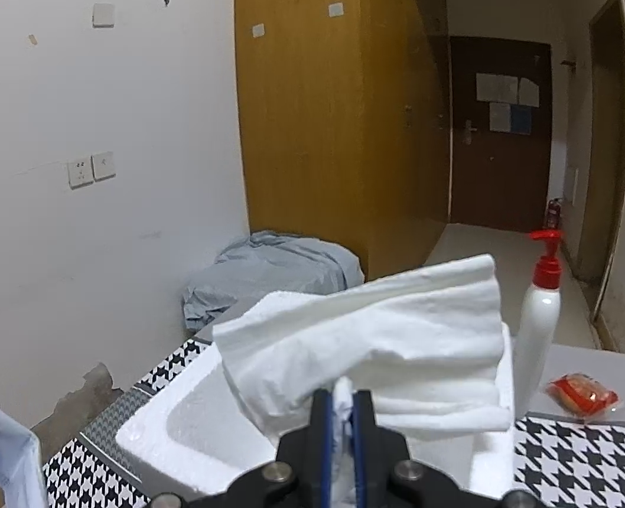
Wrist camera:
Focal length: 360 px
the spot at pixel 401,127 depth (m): 1.78
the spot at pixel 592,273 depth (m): 2.14
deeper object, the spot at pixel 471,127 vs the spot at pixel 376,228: spot at pixel 471,127
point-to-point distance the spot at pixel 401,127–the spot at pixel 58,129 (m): 1.55
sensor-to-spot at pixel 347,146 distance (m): 1.37
